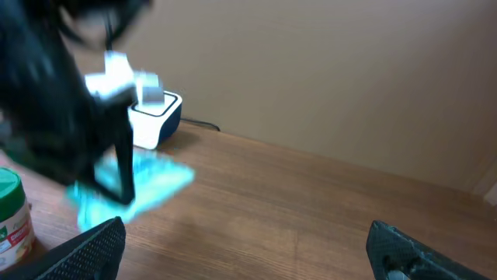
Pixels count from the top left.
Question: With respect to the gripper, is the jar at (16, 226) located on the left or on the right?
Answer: left

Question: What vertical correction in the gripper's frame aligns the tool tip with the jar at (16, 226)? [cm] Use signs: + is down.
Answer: 10.6

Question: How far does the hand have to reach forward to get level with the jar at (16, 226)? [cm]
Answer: 11.1

